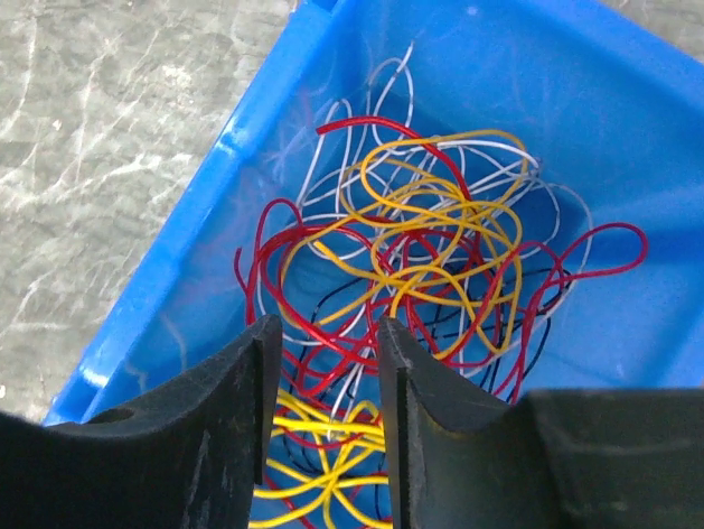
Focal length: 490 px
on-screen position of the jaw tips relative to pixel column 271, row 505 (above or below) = above
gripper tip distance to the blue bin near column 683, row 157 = 13cm
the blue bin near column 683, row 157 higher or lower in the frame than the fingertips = higher
